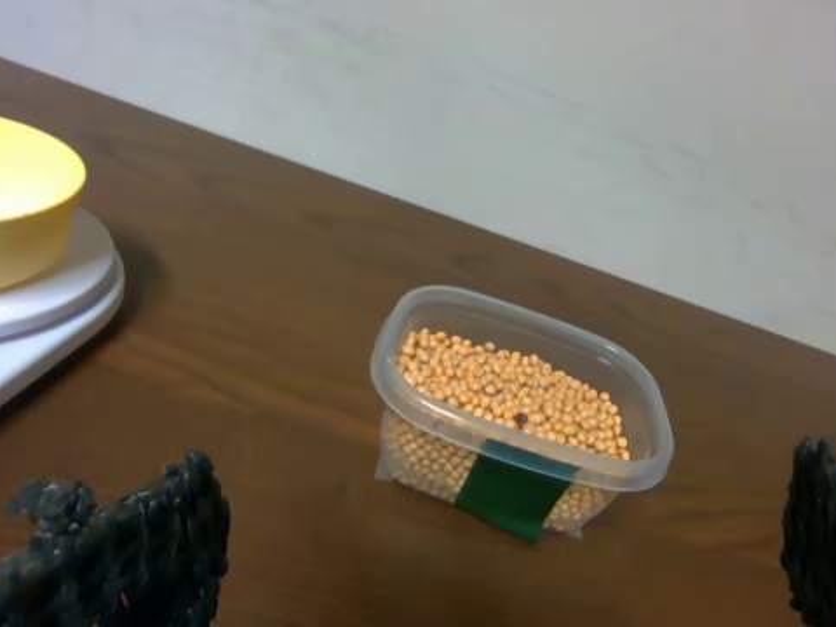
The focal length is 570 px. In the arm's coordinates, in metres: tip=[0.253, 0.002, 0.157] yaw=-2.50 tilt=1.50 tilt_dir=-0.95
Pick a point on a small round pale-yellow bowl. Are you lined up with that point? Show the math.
Small round pale-yellow bowl: pixel (14, 173)
Where the gripper would land if lowered straight down: below the image
Gap right in the image ~ -0.244 m
Gap up in the image ~ 0.228 m
Image right, in the arm's axes = (cos(yaw), sin(yaw)) = (cos(-2.50), sin(-2.50)) = (-0.801, -0.598)
Image up, in the arm's axes = (-sin(yaw), cos(yaw)) = (0.598, -0.801)
Move = gap right * image right + gap up * image up = -0.244 * (-0.801, -0.598) + 0.228 * (0.598, -0.801) = (0.332, -0.037) m
Target = tip + move = (0.253, 0.002) + (0.332, -0.037) = (0.585, -0.035) m
Distance to move = sqrt(0.332**2 + (-0.037)**2) = 0.334 m
Lined up (within 0.02 m)? 0.334 >= 0.02, so no
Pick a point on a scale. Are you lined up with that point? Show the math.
Scale: pixel (14, 328)
Where the gripper would land if lowered straight down: below the image
Gap right in the image ~ -0.194 m
Gap up in the image ~ 0.154 m
Image right, in the arm's axes = (cos(yaw), sin(yaw)) = (cos(-2.50), sin(-2.50)) = (-0.801, -0.598)
Image up, in the arm's axes = (-sin(yaw), cos(yaw)) = (0.598, -0.801)
Move = gap right * image right + gap up * image up = -0.194 * (-0.801, -0.598) + 0.154 * (0.598, -0.801) = (0.247, -0.007) m
Target = tip + move = (0.253, 0.002) + (0.247, -0.007) = (0.500, -0.005) m
Distance to move = sqrt(0.247**2 + (-0.007)**2) = 0.247 m
Lined up (within 0.02 m)? 0.247 >= 0.02, so no
